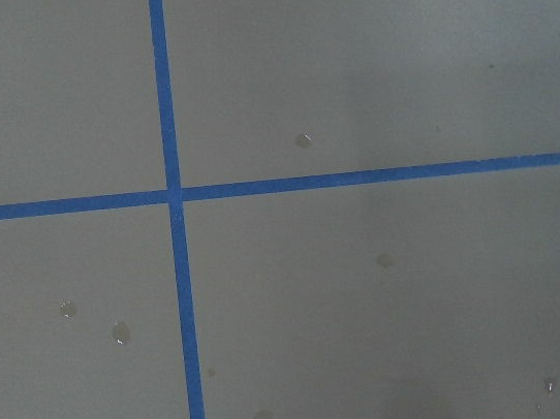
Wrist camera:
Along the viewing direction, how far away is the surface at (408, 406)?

34.7 centimeters.

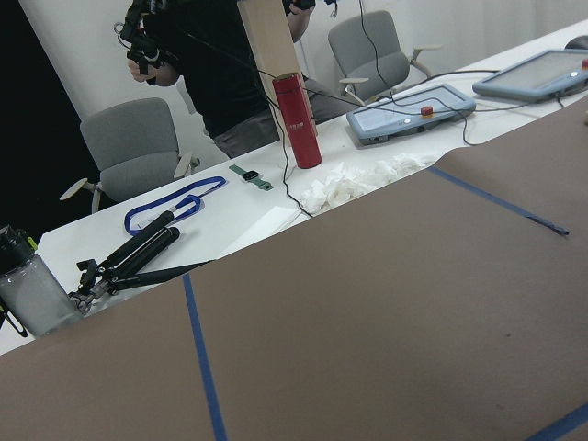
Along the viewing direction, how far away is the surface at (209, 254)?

82.9 centimeters.

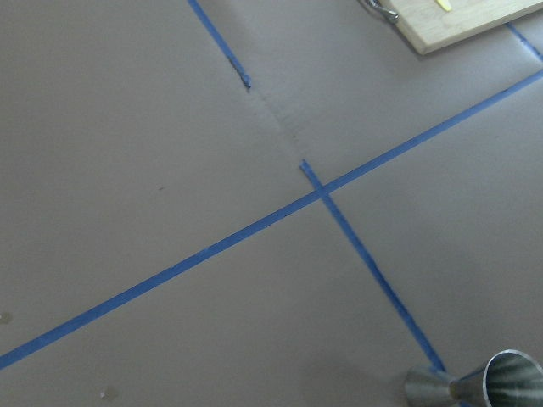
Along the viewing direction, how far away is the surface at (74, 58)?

46.0 centimeters.

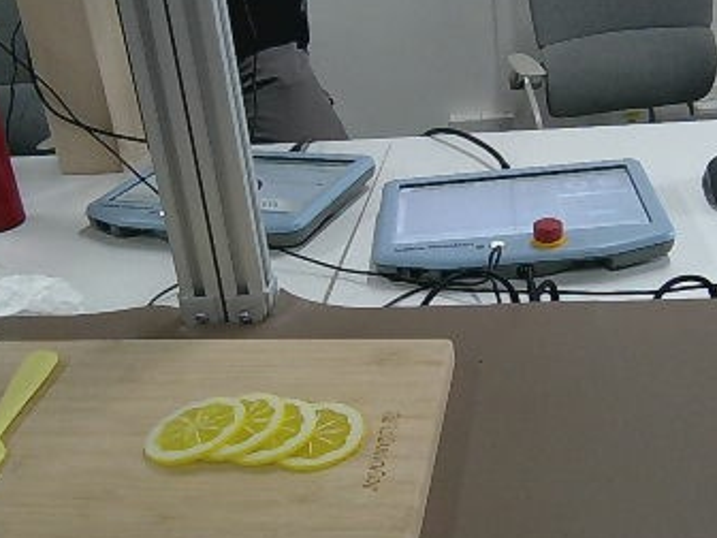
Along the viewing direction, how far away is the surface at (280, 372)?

62.4 centimeters.

